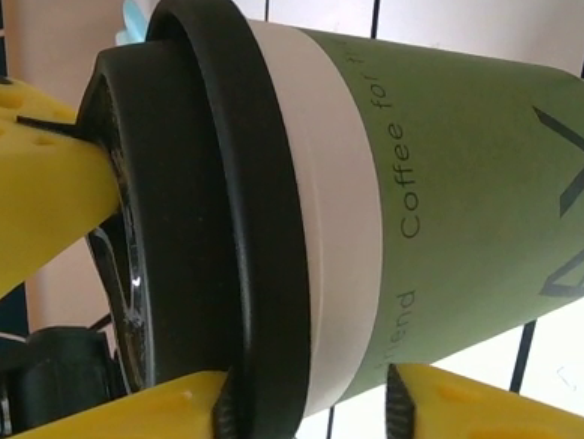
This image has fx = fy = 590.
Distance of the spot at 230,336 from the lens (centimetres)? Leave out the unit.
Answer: 8.8
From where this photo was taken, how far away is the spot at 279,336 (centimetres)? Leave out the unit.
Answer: 8.6
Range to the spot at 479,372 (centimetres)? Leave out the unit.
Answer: 21.1
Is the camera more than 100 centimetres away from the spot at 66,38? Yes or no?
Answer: No.
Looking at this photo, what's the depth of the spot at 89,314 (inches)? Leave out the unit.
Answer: 30.2
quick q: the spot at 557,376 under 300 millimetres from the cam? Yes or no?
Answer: Yes.
